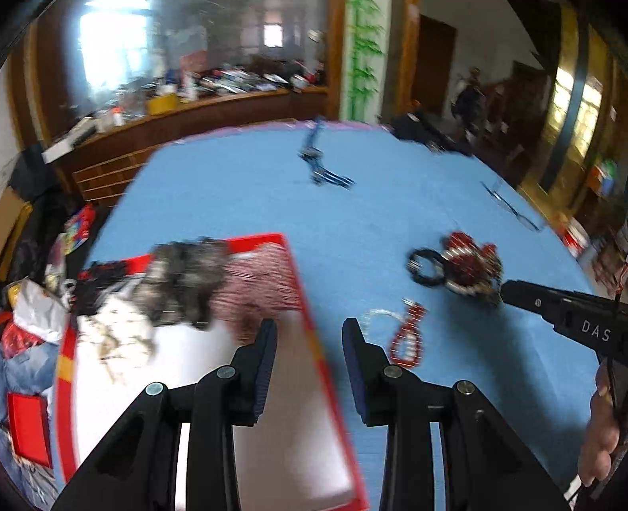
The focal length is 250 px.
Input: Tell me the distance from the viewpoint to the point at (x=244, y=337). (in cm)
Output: around 17.3 cm
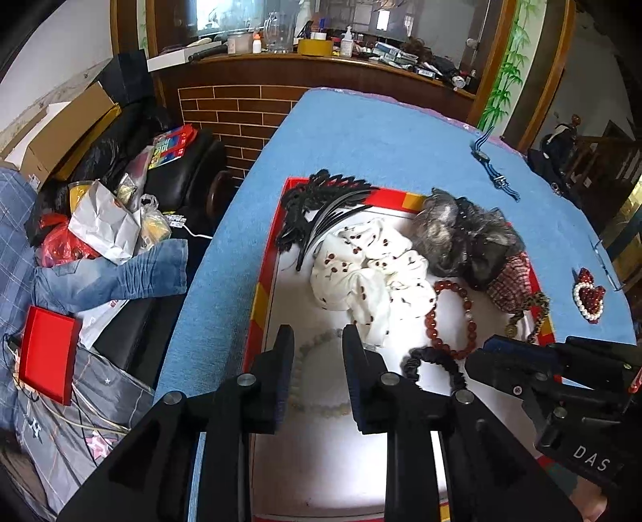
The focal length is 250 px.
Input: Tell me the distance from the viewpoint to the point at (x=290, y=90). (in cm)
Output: around 62.5 cm
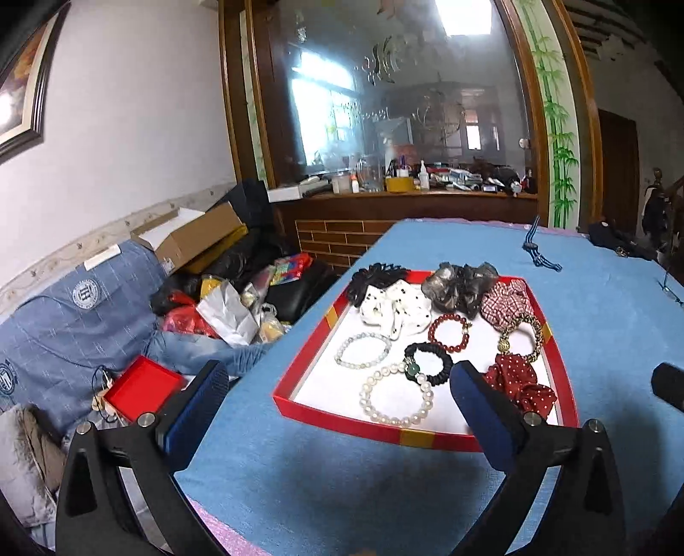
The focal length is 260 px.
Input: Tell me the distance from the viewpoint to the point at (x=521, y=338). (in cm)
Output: around 25.2 cm
